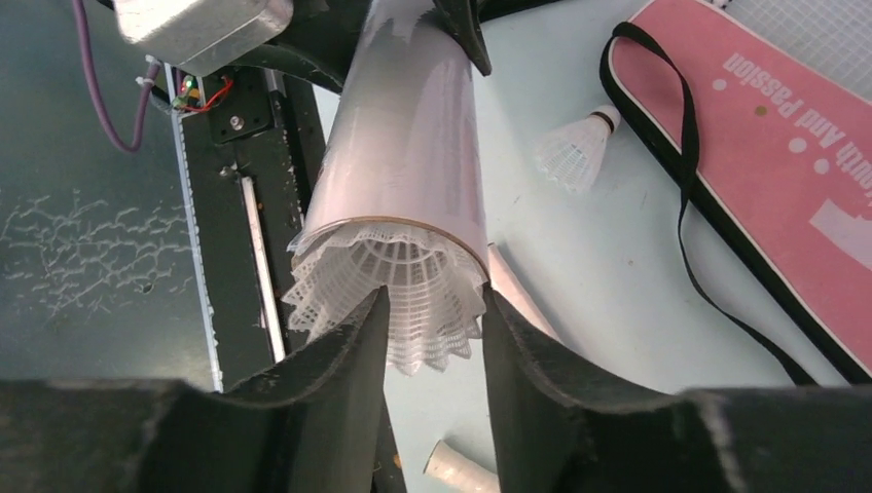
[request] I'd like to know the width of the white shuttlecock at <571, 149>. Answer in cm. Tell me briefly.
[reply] The span of the white shuttlecock at <571, 149> from edge to edge is 5 centimeters.
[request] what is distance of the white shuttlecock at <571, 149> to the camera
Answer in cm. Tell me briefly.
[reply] The white shuttlecock at <571, 149> has a depth from the camera of 37 centimeters.
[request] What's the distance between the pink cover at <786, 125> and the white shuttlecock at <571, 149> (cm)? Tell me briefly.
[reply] distance from the pink cover at <786, 125> to the white shuttlecock at <571, 149> is roughly 17 centimeters
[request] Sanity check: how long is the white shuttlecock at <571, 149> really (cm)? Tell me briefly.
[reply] Judging from the image, the white shuttlecock at <571, 149> is about 7 centimeters long.
